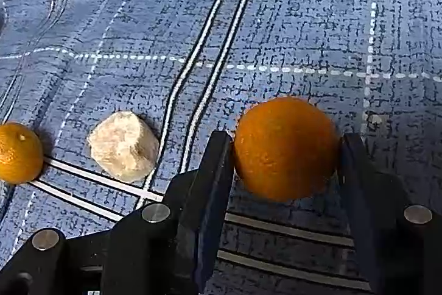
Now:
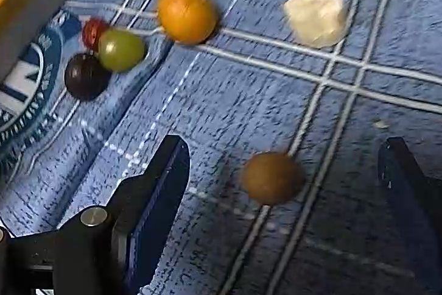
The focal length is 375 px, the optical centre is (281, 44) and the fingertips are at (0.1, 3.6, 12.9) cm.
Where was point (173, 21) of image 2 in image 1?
out of view
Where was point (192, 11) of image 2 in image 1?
[10, 155]
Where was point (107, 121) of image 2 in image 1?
out of view
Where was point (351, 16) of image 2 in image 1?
[163, 138]
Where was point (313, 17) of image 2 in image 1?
[112, 153]
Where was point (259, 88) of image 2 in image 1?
[79, 232]
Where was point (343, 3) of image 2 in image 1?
[149, 126]
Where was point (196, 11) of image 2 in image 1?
[14, 155]
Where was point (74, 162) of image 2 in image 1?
out of view
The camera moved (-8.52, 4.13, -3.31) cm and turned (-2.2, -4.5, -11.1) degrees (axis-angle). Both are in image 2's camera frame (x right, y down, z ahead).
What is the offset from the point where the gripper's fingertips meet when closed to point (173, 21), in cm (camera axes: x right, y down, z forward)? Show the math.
Same point in image 1: out of view, so can't triangulate
Depth by eye ≈ 18.7 cm
Right of the camera = (x - centre x) · depth / focal length = (173 - 281) · 18.7 / 375 = -5.4 cm
Down from the camera = (y - centre y) · depth / focal length = (21 - 44) · 18.7 / 375 = -1.1 cm
From the fingertips = (right, down, depth) - fingertips = (-5.4, -1.1, 18.7) - (0.1, 3.6, 12.9) = (-5.5, -4.7, 5.8) cm
Between the fingers? no
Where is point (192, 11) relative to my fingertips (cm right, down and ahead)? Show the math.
Same point in image 1: (10, 155)
Lens distortion: too large to triangulate
Depth by eye ≈ 18.9 cm
Right of the camera = (x - centre x) · depth / focal length = (192 - 281) · 18.9 / 375 = -4.5 cm
Down from the camera = (y - centre y) · depth / focal length = (11 - 44) · 18.9 / 375 = -1.7 cm
From the fingertips = (right, down, depth) - fingertips = (-4.5, -1.7, 18.9) - (0.1, 3.6, 12.9) = (-4.6, -5.3, 6.0) cm
Between the fingers? no
